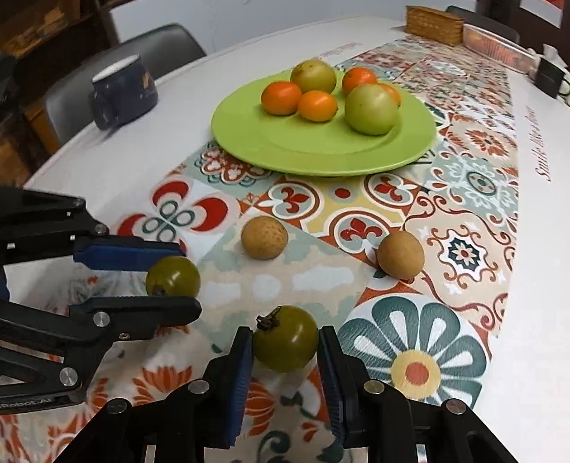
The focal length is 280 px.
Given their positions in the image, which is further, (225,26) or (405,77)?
(225,26)

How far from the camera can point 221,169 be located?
237 millimetres

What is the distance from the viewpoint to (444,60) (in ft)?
1.466

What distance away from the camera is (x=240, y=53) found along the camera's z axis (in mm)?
486

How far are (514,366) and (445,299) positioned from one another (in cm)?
6.8

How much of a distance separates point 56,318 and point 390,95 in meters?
0.279

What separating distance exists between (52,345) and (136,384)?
79 mm

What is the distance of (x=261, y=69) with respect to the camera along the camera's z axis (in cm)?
40.2

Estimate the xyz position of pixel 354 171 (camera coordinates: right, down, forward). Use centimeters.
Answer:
(4.8, -4.3, 18.9)

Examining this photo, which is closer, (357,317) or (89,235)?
(89,235)

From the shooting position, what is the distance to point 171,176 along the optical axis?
0.787ft

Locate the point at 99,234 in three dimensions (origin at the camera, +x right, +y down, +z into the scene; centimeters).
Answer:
(-9.3, -0.1, 11.9)

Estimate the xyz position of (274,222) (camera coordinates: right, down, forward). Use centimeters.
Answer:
(-0.6, -0.5, 16.5)

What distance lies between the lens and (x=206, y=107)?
32.6cm

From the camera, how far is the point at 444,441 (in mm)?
50

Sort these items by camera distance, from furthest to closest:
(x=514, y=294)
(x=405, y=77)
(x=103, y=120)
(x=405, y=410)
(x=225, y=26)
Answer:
(x=225, y=26) > (x=405, y=77) > (x=103, y=120) > (x=514, y=294) > (x=405, y=410)

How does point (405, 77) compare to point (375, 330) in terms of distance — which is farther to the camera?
point (405, 77)

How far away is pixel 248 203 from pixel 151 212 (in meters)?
0.084

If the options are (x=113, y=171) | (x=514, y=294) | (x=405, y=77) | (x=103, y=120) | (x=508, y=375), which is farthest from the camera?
(x=405, y=77)

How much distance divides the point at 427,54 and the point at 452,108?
306mm

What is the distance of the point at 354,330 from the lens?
141 millimetres

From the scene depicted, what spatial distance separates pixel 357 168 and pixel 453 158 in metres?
0.119

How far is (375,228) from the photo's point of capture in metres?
0.183
